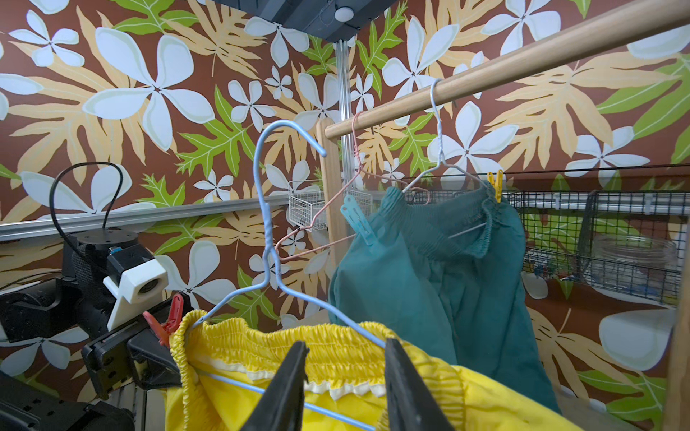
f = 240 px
Query: What is the distance between the camera and the surface at (123, 353) in centimeters?
Result: 25.1
Query: What is the distance between the camera and the red clothespin near (175, 314) in centimeters?
Result: 25.8
Query: What is the distance between the camera and the surface at (503, 160) in centimeters?
Result: 56.4
Query: What is the distance between the camera and the surface at (367, 123) in centimeters?
Result: 44.8
